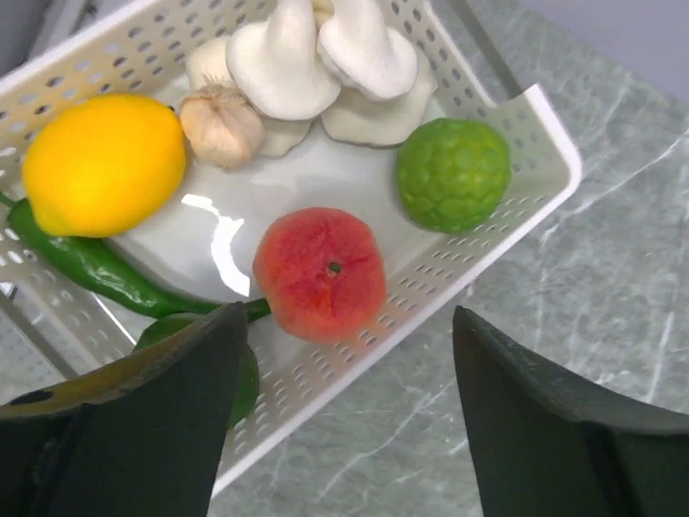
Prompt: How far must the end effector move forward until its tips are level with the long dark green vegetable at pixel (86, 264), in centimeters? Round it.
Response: 8

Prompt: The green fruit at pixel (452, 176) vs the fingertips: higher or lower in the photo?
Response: higher

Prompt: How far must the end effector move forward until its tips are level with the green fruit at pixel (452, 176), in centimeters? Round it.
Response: 13

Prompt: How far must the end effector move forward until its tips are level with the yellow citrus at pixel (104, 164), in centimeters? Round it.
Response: 10

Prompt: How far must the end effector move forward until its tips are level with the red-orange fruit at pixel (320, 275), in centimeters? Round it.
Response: 7

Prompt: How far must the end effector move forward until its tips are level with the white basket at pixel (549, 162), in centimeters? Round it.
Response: 14

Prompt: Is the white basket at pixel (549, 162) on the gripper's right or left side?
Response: right

